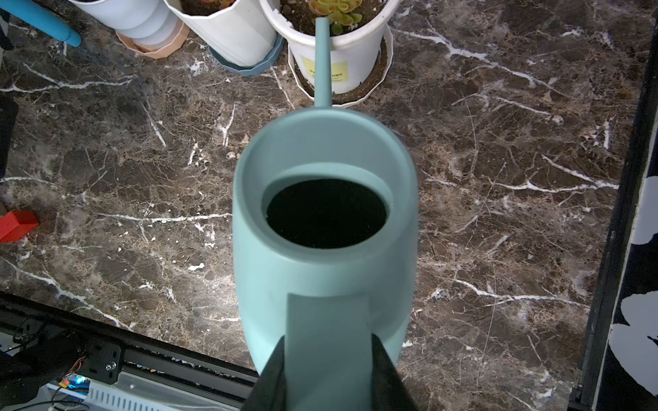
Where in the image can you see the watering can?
(326, 227)

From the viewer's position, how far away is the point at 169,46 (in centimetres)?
39.5

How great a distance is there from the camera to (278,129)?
98 millimetres

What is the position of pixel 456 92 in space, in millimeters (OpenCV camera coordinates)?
(210, -178, 369)

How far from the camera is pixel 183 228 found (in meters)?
0.41

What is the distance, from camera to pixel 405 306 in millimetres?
97

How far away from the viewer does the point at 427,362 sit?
37.3cm

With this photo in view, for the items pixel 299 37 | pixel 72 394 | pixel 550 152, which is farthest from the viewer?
pixel 72 394

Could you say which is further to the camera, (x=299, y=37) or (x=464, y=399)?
(x=464, y=399)

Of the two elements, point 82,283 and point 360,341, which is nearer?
point 360,341

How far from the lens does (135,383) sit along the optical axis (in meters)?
0.41

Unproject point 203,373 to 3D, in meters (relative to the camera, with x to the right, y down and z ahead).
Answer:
(-0.215, 0.266, 0.406)

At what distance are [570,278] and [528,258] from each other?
6.7cm

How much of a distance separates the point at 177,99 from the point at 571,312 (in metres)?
0.73

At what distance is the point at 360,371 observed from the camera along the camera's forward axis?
6.7 centimetres

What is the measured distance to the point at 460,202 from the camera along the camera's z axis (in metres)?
0.37

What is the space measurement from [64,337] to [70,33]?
50.5 centimetres
